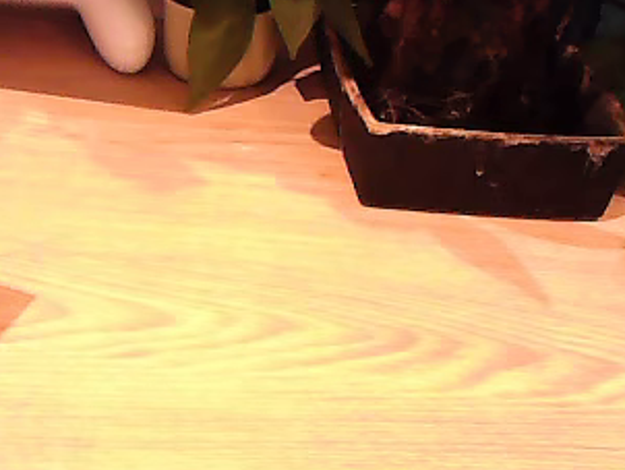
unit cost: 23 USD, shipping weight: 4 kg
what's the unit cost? The unit cost is 23 USD.
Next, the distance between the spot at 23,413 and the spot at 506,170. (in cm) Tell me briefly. About 24.8 cm.
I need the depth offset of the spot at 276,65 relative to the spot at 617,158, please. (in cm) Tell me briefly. Around 12.9 cm deeper.
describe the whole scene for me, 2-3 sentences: A brightly lit wood-grain surface fills most of the view. Along the top there is a black angular planter, a cream pot with green leaves beside it, and part of a smooth white object at the top left.
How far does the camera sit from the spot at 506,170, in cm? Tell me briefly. Close to 44.6 cm.
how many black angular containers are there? There is one black angular container.
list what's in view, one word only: Plants
